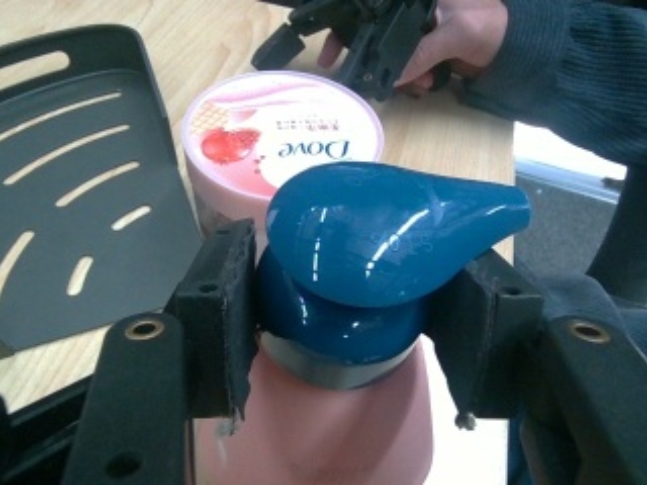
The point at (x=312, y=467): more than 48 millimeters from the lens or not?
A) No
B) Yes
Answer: B)
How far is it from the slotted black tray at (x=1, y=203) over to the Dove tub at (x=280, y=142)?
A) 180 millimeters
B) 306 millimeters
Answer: A)
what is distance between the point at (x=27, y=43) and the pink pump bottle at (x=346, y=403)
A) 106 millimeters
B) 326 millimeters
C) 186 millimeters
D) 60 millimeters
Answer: B)
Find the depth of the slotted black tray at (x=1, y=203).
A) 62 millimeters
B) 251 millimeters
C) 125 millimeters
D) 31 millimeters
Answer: B)
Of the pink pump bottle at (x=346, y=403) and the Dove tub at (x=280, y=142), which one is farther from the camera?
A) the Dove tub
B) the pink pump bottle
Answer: A)
